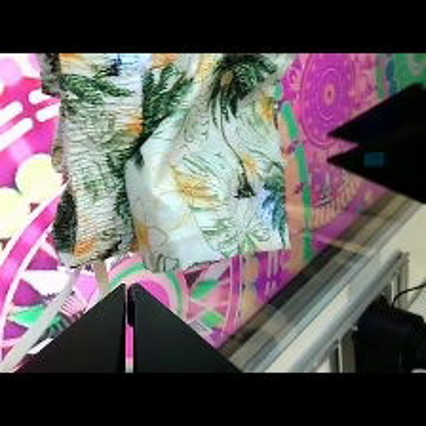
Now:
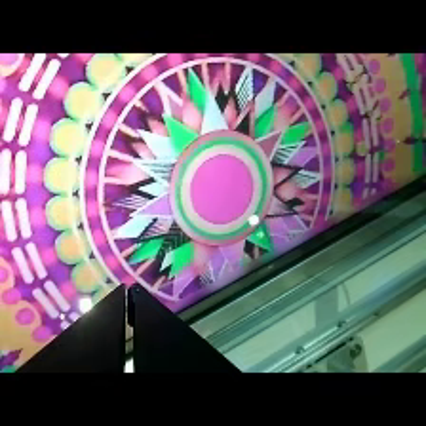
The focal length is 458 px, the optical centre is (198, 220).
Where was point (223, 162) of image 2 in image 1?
hidden
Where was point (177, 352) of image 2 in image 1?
on the gripper
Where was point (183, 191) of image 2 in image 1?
hidden
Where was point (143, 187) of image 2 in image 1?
hidden
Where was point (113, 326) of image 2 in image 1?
on the gripper
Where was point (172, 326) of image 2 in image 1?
on the gripper
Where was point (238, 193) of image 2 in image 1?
hidden
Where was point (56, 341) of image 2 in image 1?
on the gripper
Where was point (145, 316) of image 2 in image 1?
on the gripper
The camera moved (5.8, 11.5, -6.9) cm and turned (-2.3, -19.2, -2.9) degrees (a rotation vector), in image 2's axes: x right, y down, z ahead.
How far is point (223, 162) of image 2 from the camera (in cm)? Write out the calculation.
Match in image 1: hidden, so can't triangulate
Depth ≈ 48.2 cm
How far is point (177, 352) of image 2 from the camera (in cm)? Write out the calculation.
Match in image 1: it moves with the camera, so can't triangulate
Depth ≈ 10.8 cm
